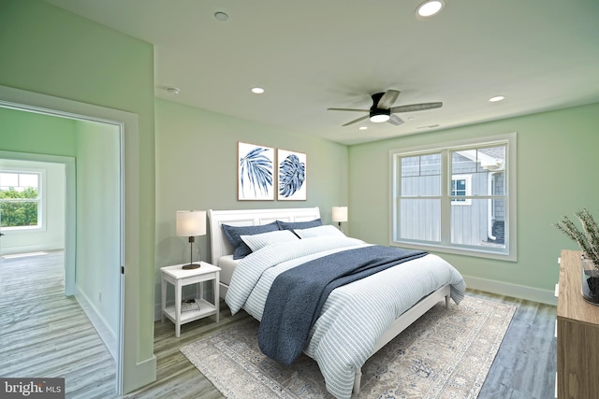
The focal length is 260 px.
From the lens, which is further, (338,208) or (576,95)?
(338,208)

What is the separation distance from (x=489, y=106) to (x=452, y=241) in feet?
7.57

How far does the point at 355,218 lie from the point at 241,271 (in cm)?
344

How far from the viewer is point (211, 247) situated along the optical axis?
3.56m

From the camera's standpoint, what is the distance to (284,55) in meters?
2.26

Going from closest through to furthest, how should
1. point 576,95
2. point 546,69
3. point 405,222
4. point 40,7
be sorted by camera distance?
1. point 40,7
2. point 546,69
3. point 576,95
4. point 405,222

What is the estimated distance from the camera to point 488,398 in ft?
6.38

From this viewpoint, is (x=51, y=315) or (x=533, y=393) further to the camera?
(x=51, y=315)

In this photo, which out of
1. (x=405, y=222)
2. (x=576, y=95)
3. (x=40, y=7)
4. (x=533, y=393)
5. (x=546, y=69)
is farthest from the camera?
(x=405, y=222)

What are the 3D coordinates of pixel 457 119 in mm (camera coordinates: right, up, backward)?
(2381, 1215, -3998)

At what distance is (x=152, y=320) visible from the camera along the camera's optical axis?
2.08 metres

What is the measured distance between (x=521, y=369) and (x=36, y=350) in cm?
437

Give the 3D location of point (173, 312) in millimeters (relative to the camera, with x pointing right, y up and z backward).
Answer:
(-1398, -1258, -2941)

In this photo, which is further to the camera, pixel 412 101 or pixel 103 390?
pixel 412 101

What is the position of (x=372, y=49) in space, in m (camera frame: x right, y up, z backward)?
(0.59, 1.22, -2.16)

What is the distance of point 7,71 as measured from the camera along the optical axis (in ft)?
5.05

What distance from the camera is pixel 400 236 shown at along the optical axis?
5332 mm

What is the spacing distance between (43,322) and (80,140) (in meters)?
2.30

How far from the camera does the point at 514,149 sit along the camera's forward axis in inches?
154

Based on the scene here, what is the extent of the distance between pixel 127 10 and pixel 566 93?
4406mm

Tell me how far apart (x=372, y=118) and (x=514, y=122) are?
2491 millimetres

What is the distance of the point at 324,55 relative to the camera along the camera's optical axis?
2250mm

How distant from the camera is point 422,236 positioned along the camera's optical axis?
504cm
